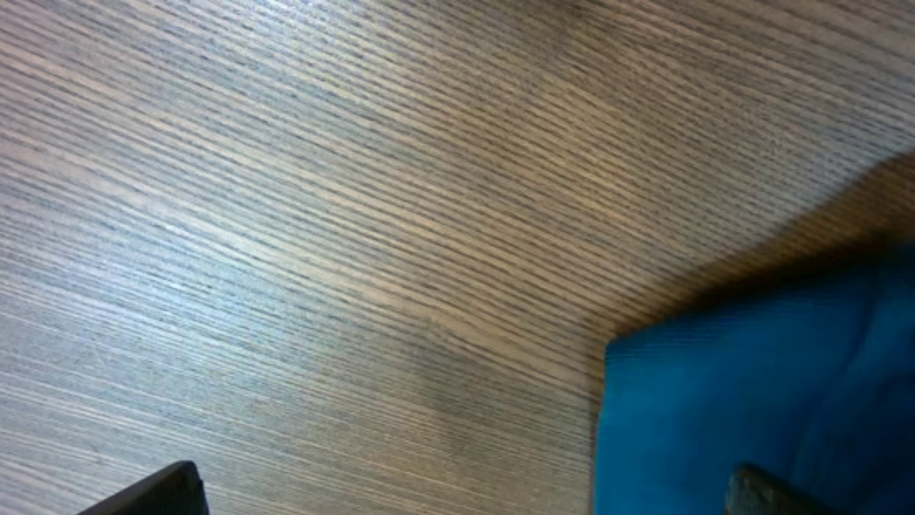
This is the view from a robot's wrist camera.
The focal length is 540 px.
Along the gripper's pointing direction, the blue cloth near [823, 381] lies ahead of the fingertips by 65 mm.
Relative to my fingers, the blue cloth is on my right.
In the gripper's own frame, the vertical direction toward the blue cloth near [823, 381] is down.
